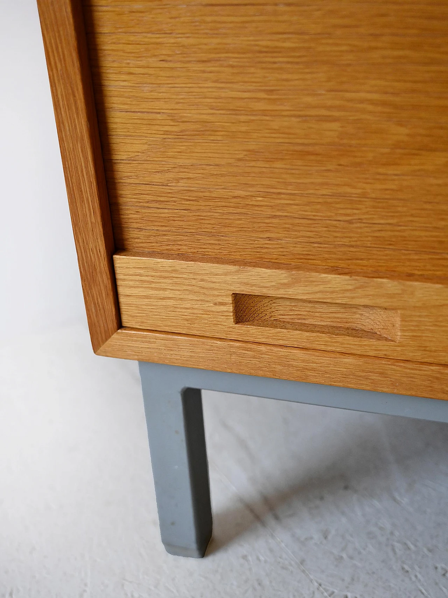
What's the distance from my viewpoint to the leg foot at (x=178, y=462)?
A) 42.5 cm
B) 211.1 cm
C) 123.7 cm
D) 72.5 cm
D
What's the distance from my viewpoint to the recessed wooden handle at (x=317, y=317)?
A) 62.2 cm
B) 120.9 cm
A
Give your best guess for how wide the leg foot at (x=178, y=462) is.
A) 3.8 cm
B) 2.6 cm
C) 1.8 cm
A
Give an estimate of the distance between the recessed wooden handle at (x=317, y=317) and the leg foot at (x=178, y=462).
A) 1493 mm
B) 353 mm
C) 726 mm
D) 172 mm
D
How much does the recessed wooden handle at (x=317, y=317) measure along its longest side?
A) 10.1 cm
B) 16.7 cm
A
